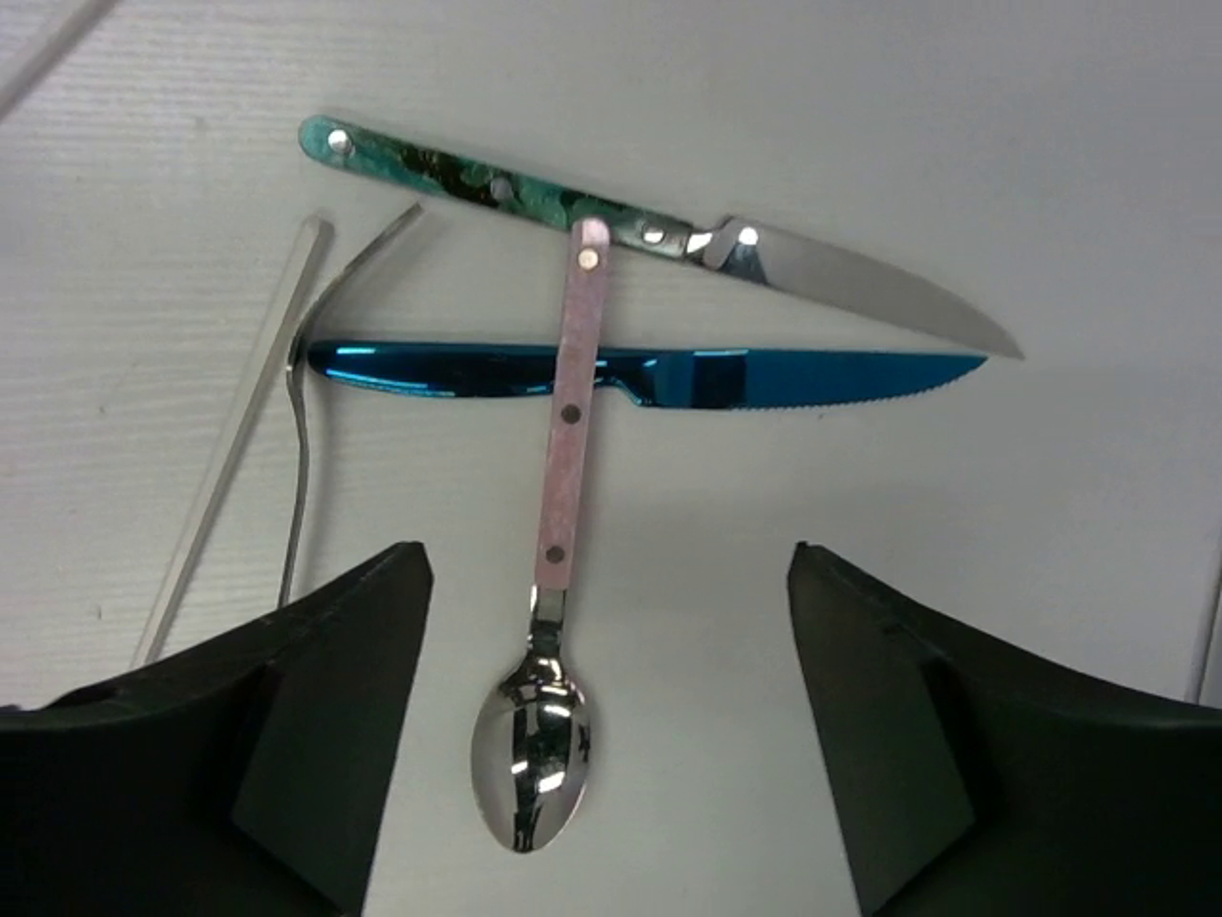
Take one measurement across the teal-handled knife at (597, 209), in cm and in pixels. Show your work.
Physical size ≈ 22.1 cm
Edges: (303, 125), (993, 322)
Size in pixels = sqrt((993 - 303)^2 + (322 - 125)^2) = 718 px
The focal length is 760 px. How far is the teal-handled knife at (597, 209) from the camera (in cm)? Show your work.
Distance = focal length * physical size / size in pixels = 760 * 22.1 / 718 = 23.4 cm
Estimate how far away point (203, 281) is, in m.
0.221
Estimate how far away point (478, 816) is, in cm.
27.7
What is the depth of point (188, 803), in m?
0.067
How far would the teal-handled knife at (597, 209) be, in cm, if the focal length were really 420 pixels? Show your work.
Distance = focal length * physical size / size in pixels = 420 * 22.1 / 718 = 12.9 cm
